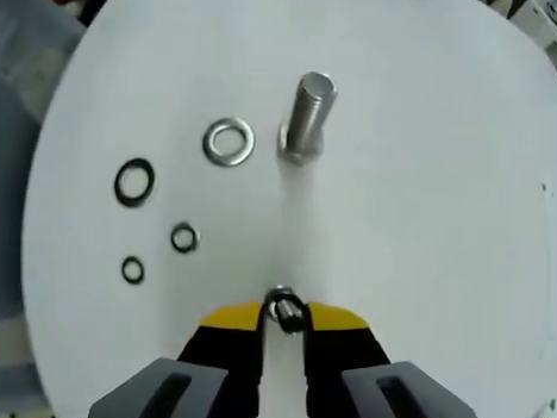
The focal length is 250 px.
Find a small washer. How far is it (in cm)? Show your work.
Pixel: (229, 123)
Edge pixels: (202, 142), (254, 142)
Size in the image = 254 - 202 = 52 px
Real size ≈ 3.6 cm
Distance = focal length * real size / size in the image = 250 * 3.6 / 52 = 17.3 cm
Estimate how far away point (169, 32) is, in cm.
19.6
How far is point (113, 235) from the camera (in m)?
0.146
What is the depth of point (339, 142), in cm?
17.4
